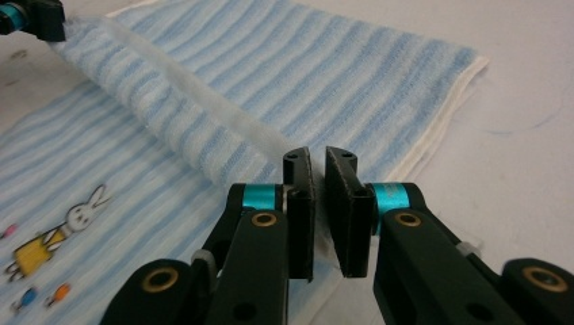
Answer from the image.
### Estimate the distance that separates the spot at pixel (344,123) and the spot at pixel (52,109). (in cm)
22.8 centimetres

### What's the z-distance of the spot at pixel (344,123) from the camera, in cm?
17.0 centimetres

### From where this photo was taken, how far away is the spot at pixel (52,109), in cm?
23.1 centimetres

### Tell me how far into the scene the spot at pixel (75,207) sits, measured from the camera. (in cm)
17.0 centimetres

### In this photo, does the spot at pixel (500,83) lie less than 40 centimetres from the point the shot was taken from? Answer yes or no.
Yes

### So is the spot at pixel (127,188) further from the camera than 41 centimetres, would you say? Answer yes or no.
No

